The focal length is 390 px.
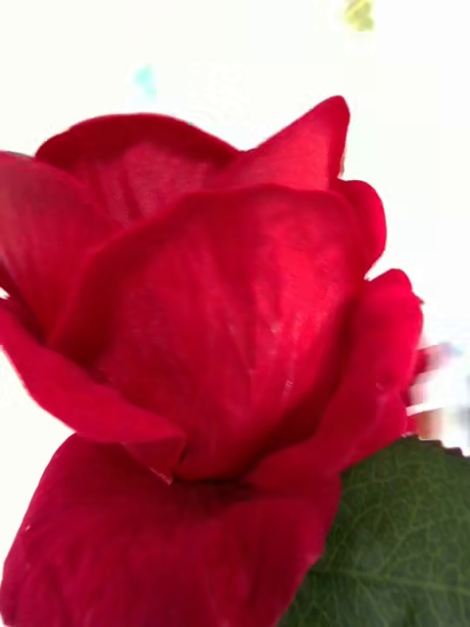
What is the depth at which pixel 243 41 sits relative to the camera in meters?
0.28

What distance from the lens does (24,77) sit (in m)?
0.23

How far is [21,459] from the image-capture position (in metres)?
0.18

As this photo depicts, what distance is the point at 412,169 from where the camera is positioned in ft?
0.98

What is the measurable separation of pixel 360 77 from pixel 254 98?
0.340 feet

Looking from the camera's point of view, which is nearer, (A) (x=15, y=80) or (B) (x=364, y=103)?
(A) (x=15, y=80)

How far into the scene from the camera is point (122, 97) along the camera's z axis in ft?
0.79

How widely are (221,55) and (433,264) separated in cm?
21.6

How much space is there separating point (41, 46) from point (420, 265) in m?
0.29

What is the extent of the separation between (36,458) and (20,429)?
0.051 feet

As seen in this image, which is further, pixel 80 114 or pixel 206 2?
pixel 206 2

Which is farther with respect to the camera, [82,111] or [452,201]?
[452,201]

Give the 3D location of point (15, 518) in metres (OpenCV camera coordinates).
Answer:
(-0.098, 0.093, 0.172)

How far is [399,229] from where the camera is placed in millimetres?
281

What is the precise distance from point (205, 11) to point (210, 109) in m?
0.09

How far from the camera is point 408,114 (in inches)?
12.39

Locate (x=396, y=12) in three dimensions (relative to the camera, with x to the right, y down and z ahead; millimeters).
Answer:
(147, -272, 342)

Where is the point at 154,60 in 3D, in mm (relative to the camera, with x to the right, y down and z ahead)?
(-53, -170, 254)

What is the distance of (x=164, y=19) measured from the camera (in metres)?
0.27

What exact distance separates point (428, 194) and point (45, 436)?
0.31 m

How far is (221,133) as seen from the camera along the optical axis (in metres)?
0.26
